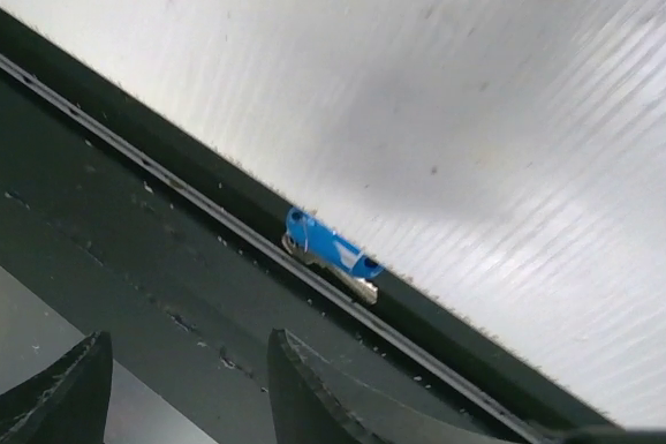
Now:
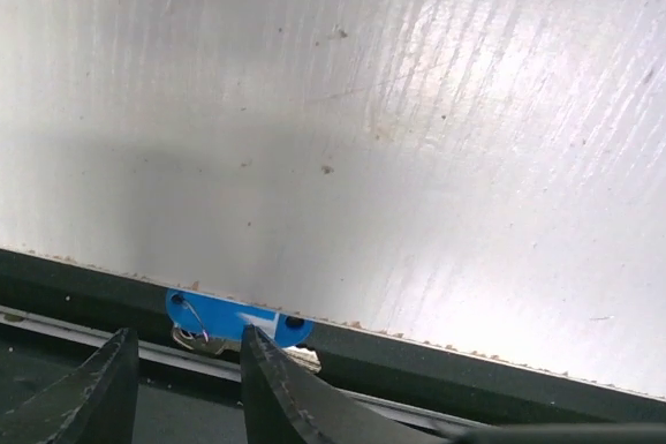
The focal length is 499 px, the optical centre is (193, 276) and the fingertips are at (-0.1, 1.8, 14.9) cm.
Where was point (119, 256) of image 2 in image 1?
[270, 173]
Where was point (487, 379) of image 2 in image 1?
[478, 348]
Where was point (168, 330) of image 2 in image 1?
[281, 234]
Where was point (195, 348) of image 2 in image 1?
[293, 254]
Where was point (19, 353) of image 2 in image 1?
[176, 211]
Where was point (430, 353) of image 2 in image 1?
[449, 317]
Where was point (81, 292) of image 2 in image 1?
[230, 184]
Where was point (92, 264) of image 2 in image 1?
[251, 171]
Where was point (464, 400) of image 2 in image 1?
[455, 354]
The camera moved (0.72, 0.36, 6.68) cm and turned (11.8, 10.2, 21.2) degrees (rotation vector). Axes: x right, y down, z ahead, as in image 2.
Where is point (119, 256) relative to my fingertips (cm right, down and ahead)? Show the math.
In image 1: (270, 173)
Lens distortion: small
With the camera's turn undone = (270, 173) rotated by (-11.8, -10.2, -21.2) degrees = (159, 271)
Shift in x = 159 - 119 = 40 px
Pixels from centre = 159 - 193 = -34 px
Depth = (focal length · move right - pixels from centre · move ahead) / shift = (499 · 0.72 - (-34) · 6.68) / 40 = (359.28 - (-227.12)) / 40 = 586.4 / 40 = 14.7 cm
Right of the camera = (x - centre x) · depth / focal length = (119 - 193) · 14.7 / 499 = -2.2 cm
Down from the camera = (y - centre y) · depth / focal length = (256 - 276) · 14.7 / 499 = -0.6 cm
Offset = (right, down, depth) - fingertips = (-2.2, -0.6, 14.7) - (-0.1, 1.8, 14.9) = (-2.1, -2.4, -0.2) cm
Between the fingers? no
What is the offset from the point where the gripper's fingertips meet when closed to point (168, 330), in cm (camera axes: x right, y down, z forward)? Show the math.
In image 1: (281, 234)
Lens distortion: small
With the camera's turn undone = (281, 234) rotated by (-11.8, -10.2, -21.2) degrees = (191, 323)
Shift in x = 191 - 168 = 23 px
Pixels from centre = 191 - 193 = -2 px
Depth = (focal length · move right - pixels from centre · move ahead) / shift = (499 · 0.72 - (-2) · 6.68) / 23 = (359.28 - (-13.36)) / 23 = 372.64 / 23 = 16.2 cm
Right of the camera = (x - centre x) · depth / focal length = (168 - 193) · 16.2 / 499 = -0.8 cm
Down from the camera = (y - centre y) · depth / focal length = (330 - 276) · 16.2 / 499 = 1.8 cm
Offset = (right, down, depth) - fingertips = (-0.8, 1.8, 16.2) - (-0.1, 1.8, 14.9) = (-0.7, 0.0, 1.3) cm
Between the fingers? maybe
